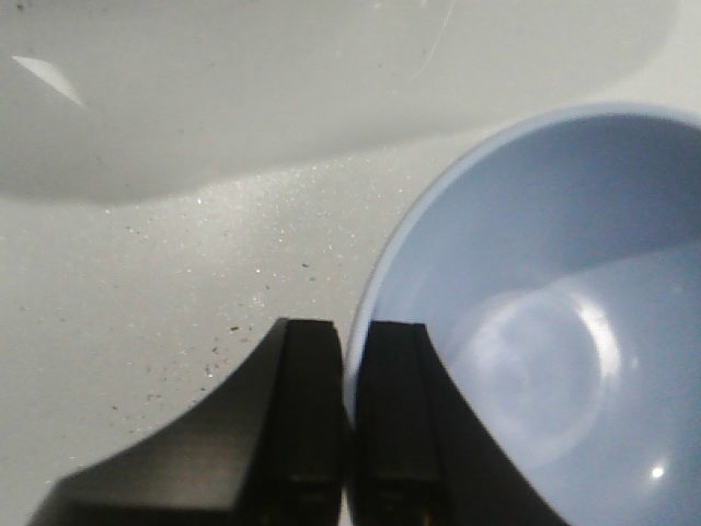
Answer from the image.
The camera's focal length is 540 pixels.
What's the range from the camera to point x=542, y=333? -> 0.166 m
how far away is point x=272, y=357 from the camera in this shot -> 0.097 m
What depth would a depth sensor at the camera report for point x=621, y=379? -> 0.164 m
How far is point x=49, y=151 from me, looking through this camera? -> 0.193 m
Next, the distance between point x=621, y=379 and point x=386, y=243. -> 0.084 m
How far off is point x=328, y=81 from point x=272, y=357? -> 0.127 m
